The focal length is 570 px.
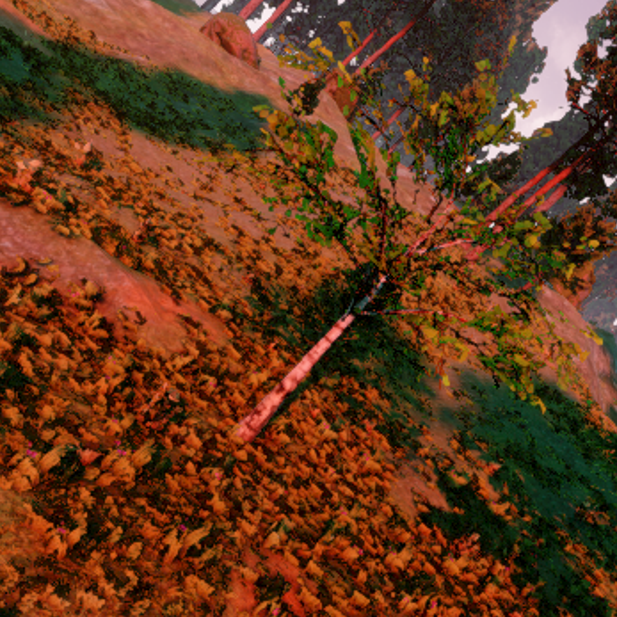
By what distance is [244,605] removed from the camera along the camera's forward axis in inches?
261

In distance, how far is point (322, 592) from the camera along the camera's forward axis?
7.40 m

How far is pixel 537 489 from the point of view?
50.1ft

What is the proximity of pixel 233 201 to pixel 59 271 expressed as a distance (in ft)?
40.2

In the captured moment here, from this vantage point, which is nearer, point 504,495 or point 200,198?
point 504,495

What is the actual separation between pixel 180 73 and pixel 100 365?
3094cm

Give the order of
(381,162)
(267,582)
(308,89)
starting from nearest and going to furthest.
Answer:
(267,582) → (308,89) → (381,162)

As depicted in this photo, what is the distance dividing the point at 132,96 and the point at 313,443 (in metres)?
26.2

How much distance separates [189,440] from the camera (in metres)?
9.49

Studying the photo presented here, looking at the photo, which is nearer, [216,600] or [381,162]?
[216,600]

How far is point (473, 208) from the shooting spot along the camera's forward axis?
37.2 feet

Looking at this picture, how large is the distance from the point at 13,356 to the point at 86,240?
4164mm

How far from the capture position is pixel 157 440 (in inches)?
358

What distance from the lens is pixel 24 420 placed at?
301 inches

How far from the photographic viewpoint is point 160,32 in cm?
3971

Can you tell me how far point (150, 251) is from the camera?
51.7ft

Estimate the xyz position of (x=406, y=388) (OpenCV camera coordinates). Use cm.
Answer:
(314, 259, 1763)

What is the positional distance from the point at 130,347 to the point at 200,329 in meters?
1.89

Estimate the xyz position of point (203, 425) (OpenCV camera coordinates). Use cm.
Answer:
(-180, 215, 1035)

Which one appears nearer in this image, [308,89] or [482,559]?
[482,559]

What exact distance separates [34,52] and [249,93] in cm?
1774

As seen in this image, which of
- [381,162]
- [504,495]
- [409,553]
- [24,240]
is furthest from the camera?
[381,162]

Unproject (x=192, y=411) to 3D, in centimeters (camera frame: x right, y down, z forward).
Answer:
(-203, 194, 1062)
